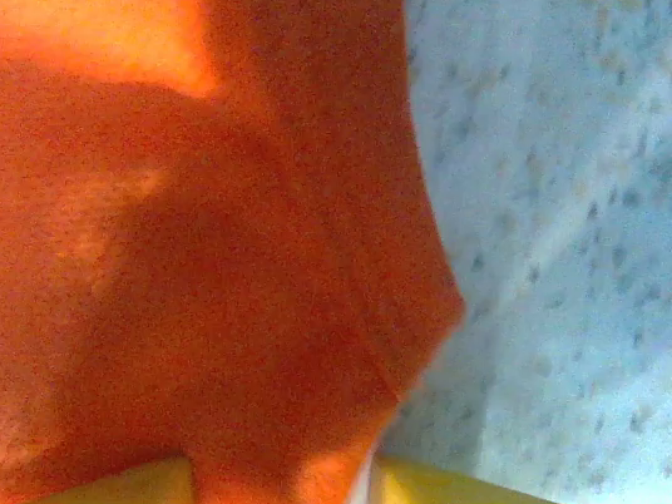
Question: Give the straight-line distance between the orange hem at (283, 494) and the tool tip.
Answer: 0.6 cm.

